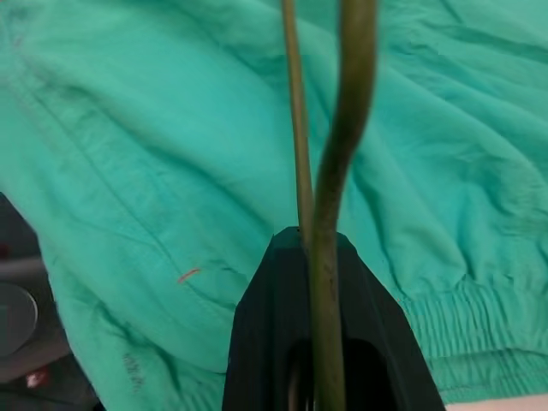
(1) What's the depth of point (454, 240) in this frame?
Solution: About 13 centimeters.
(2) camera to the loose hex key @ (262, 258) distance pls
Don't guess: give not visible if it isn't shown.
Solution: not visible
